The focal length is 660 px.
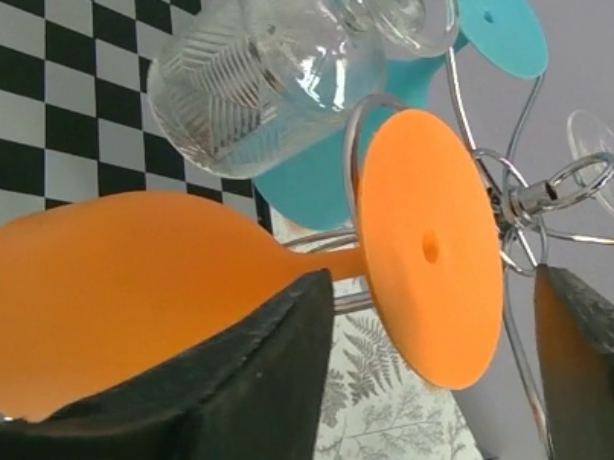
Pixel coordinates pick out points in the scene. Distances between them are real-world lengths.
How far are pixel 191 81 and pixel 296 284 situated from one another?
0.471 feet

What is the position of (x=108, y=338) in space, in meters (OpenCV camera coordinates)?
(-0.058, 0.033, 0.217)

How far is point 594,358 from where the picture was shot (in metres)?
0.084

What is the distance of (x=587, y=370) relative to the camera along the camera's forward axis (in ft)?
0.286

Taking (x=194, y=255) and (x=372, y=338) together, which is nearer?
(x=194, y=255)

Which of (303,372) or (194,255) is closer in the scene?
(303,372)

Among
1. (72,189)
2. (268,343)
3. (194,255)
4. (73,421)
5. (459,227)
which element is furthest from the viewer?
(72,189)

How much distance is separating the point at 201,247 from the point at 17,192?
0.915ft

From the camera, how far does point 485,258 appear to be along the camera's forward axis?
7.47 inches

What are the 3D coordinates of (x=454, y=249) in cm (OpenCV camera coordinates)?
(4.1, 0.5, 17.7)

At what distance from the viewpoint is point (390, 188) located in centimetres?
15.9

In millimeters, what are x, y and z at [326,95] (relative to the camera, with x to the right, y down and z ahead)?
(8, -48, 236)

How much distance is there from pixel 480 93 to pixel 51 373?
0.541 metres

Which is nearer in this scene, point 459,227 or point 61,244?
point 459,227

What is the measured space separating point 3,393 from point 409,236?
156mm

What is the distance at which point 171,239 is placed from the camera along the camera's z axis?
8.55 inches

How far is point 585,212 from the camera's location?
629 millimetres

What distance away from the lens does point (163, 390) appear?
0.278 feet

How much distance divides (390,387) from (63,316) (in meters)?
0.498

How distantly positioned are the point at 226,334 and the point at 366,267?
47 mm

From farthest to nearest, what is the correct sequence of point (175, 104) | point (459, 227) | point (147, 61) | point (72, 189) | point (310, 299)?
point (147, 61)
point (72, 189)
point (175, 104)
point (459, 227)
point (310, 299)

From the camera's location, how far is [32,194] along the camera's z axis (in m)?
0.458

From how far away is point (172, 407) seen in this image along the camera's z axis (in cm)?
7.7
